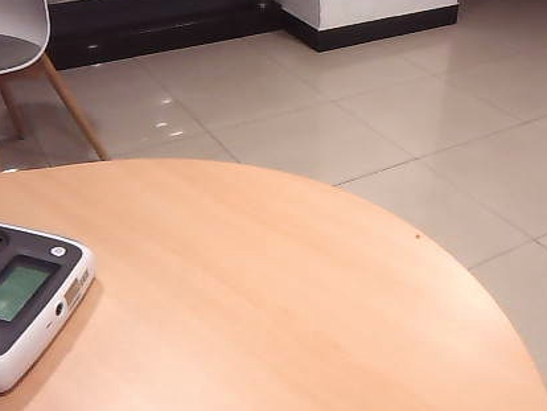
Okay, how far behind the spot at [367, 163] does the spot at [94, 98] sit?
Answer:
Looks like 0.56 m.
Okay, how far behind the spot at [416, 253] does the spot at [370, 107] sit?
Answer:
Looks like 2.11 m.
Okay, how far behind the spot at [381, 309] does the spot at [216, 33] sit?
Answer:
Looks like 2.91 m.
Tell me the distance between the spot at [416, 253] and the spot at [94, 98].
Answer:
roughly 2.51 m
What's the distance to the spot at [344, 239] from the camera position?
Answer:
Roughly 0.67 m from the viewpoint.
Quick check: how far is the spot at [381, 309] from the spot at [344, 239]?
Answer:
roughly 0.12 m
